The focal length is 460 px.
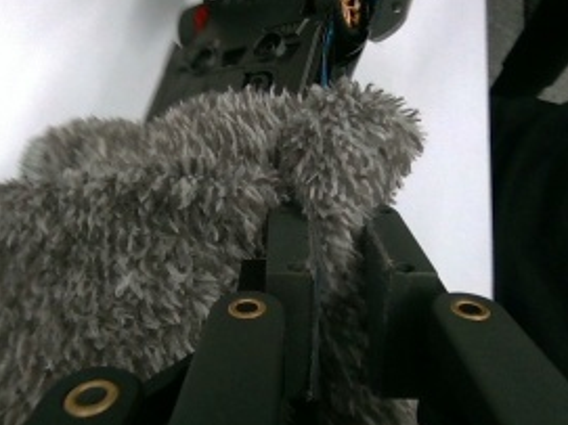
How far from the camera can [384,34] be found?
142 millimetres

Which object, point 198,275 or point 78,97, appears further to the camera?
point 78,97

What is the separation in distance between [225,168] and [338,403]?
0.051 m

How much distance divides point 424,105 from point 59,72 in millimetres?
156

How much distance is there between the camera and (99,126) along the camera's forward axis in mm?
129

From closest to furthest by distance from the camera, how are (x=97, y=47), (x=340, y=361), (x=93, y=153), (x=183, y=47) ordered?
1. (x=340, y=361)
2. (x=93, y=153)
3. (x=183, y=47)
4. (x=97, y=47)

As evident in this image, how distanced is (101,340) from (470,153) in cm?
17.2

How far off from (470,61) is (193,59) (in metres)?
0.142

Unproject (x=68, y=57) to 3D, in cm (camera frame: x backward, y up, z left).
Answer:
(-18.2, 6.2, 8.7)

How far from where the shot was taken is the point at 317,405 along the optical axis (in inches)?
3.23

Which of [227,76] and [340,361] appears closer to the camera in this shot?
[340,361]

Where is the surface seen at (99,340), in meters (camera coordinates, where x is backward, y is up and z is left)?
(-0.094, -0.026, 0.038)

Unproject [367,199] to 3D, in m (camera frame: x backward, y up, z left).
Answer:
(-0.090, 0.002, -0.017)

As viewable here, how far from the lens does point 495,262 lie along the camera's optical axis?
0.276 metres

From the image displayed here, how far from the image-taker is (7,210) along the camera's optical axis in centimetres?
9.9

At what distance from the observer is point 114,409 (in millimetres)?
54

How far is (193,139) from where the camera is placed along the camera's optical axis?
0.336ft

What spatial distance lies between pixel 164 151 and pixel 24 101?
0.341 feet

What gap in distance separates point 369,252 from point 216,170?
3.6 cm

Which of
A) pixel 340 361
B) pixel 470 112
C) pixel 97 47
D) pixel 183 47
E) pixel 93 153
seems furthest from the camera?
pixel 470 112

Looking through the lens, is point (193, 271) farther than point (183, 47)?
No

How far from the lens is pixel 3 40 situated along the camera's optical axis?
179mm

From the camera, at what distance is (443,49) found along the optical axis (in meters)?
0.221
